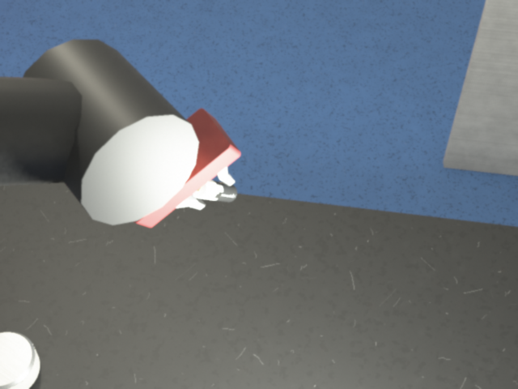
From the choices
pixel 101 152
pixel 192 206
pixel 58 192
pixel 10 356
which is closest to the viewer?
pixel 101 152

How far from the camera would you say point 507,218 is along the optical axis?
2.13 metres

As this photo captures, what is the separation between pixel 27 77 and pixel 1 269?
2.238 ft

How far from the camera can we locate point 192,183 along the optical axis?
62.1 cm

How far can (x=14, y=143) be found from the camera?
0.44m

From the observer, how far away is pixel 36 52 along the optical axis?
2.60 m

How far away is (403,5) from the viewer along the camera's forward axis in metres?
2.78

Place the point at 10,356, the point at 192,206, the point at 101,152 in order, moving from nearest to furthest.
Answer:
the point at 101,152 < the point at 192,206 < the point at 10,356

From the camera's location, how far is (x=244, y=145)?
2311 mm

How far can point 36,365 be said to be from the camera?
99.5cm

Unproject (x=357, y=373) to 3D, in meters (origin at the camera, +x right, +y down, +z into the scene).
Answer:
(0.130, 0.235, 1.009)

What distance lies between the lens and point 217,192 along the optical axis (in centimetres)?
71.4

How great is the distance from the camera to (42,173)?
468mm

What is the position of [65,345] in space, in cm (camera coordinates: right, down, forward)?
(-26.2, 20.4, 103.5)

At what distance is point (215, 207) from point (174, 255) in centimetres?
11.0

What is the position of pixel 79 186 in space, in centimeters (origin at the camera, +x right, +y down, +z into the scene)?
(-10.9, -0.5, 46.6)

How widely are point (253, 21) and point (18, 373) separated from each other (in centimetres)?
195.8

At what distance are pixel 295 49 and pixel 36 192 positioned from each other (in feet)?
5.10

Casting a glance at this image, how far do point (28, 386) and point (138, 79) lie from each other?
625 mm

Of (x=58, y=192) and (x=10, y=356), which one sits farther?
(x=58, y=192)

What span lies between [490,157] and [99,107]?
188.3 cm

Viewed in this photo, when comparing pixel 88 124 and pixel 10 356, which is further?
pixel 10 356
